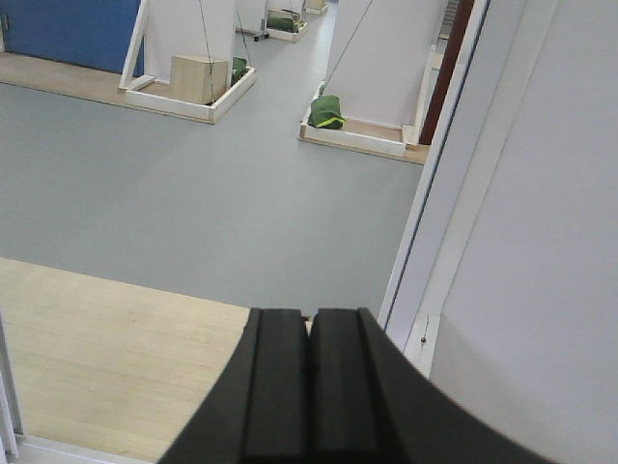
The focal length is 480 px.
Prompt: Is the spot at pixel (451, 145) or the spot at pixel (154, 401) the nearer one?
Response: The spot at pixel (451, 145)

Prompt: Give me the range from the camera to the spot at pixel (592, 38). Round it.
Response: 46 centimeters

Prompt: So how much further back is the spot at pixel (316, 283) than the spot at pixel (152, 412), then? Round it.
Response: 56 centimeters

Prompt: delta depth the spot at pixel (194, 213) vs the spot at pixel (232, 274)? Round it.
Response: 30 centimeters

